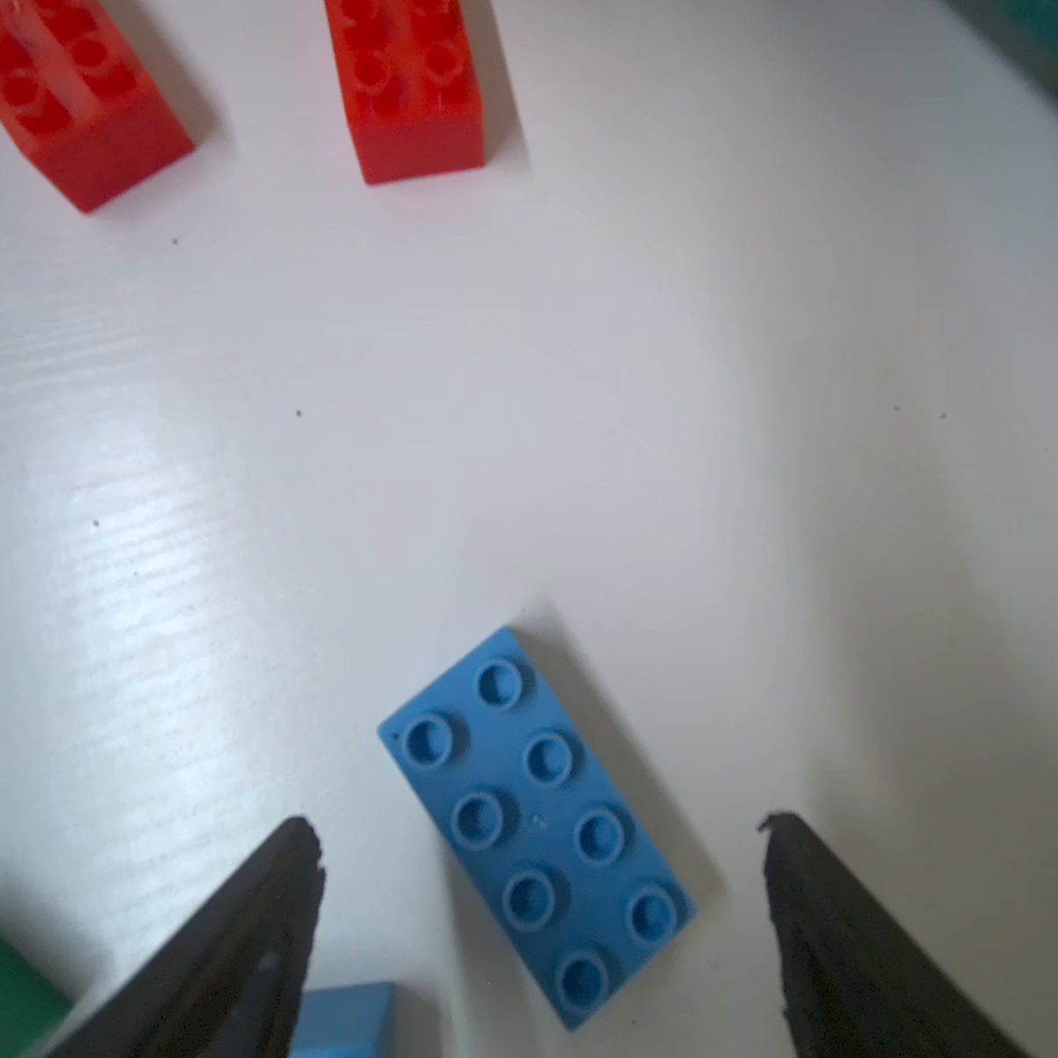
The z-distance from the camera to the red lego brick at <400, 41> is 143 mm.
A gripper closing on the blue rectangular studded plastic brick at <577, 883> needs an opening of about 32 mm.
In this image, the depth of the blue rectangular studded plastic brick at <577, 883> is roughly 115 mm.
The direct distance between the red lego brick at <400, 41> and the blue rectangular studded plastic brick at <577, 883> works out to 180 mm.
